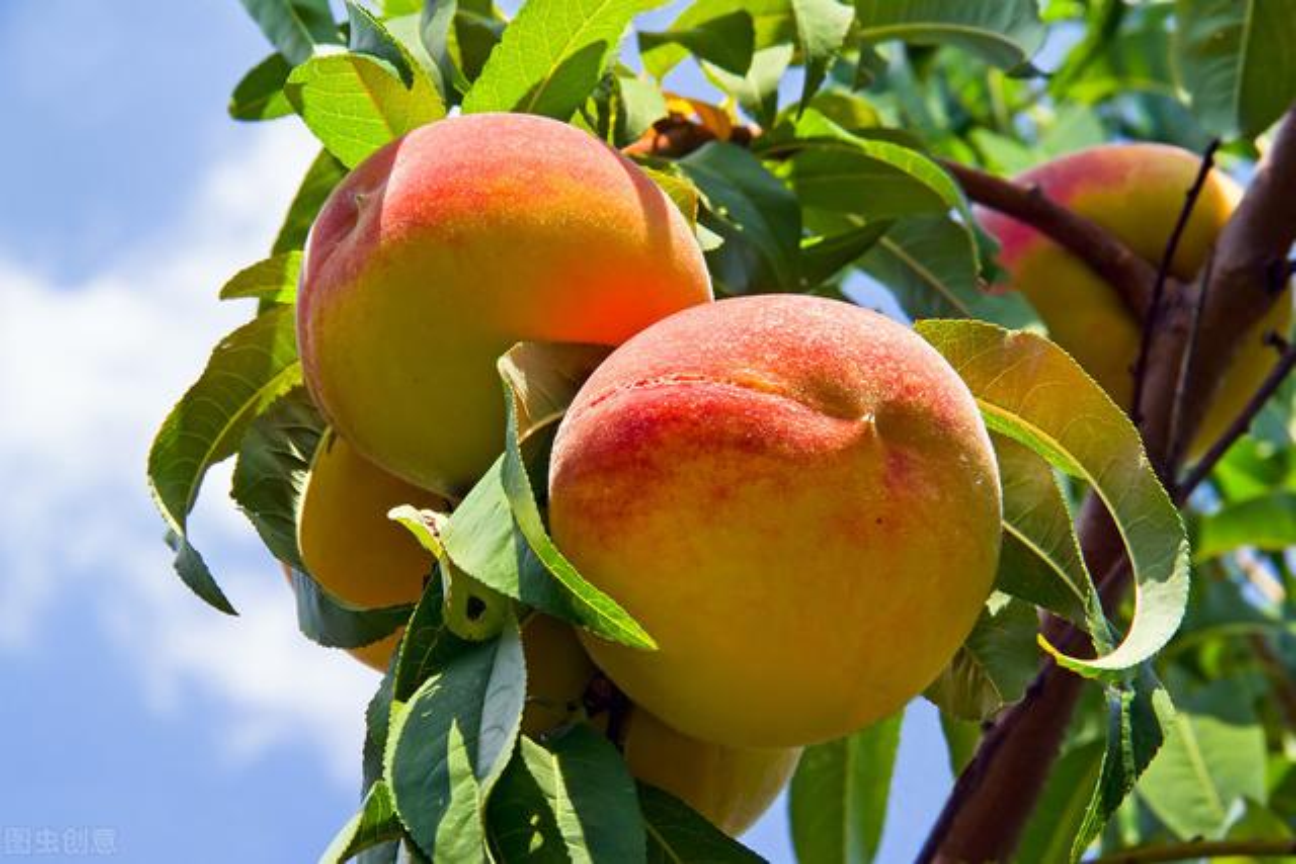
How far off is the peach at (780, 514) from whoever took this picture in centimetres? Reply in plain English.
It's roughly 44.6cm from the lens.
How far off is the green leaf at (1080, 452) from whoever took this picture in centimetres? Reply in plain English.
It's roughly 49.4cm from the lens.
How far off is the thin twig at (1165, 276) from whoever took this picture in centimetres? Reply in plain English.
It's roughly 69.8cm from the lens.
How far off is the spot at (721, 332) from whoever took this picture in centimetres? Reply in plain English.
It's roughly 46.7cm from the lens.
